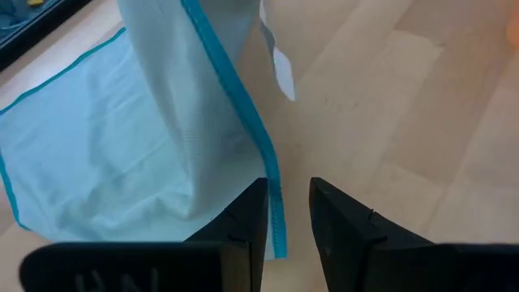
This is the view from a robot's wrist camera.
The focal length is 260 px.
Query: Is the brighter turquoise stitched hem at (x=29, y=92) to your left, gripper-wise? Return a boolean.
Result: True
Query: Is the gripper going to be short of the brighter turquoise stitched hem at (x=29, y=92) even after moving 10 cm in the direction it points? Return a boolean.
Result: True
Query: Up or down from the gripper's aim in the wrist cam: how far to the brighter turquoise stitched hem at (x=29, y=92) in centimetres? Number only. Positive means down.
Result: -1.1
